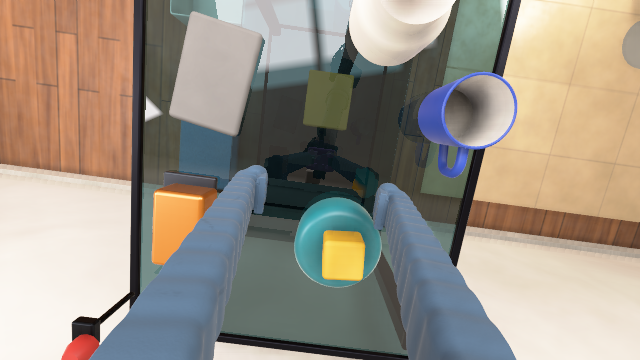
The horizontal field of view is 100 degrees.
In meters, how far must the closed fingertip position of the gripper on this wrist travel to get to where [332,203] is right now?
0.04

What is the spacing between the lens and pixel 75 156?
122.1 centimetres

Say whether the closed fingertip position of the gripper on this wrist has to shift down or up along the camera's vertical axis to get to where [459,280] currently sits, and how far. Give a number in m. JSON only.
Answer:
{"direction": "down", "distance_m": 0.025}

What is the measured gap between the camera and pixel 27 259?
1.928 ft

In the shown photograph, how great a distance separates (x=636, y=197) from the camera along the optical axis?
1.23m

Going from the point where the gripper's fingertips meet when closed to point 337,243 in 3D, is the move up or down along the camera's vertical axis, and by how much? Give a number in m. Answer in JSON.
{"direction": "down", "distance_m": 0.050}

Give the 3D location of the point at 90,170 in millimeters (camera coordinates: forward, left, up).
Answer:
(1232, 1052, 44)

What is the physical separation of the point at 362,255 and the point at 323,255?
1.64 inches

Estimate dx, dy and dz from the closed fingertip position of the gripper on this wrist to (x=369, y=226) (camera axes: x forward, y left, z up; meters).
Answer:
(0.022, -0.059, -0.038)

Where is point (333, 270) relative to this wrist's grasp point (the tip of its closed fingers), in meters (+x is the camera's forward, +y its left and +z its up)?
(-0.013, -0.013, -0.080)

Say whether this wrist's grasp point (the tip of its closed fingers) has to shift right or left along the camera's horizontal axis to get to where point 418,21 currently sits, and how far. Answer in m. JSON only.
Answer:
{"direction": "right", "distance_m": 0.086}

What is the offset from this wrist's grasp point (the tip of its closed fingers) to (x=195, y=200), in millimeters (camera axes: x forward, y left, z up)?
(9, 145, -6)

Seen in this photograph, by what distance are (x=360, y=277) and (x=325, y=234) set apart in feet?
0.20

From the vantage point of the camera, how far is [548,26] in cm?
110.7

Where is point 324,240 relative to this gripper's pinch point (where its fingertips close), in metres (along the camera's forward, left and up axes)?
(-0.009, -0.004, -0.048)

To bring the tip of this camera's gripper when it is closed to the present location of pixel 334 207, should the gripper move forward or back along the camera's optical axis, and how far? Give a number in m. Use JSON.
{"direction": "forward", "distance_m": 0.023}

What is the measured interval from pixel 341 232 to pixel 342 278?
51mm

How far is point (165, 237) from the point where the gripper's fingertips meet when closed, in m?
0.19

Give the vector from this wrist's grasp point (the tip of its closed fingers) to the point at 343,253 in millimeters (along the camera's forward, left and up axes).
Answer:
(-16, -24, -61)

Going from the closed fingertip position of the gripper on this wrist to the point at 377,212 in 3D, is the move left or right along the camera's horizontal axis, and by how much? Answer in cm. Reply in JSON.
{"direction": "right", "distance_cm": 5.7}
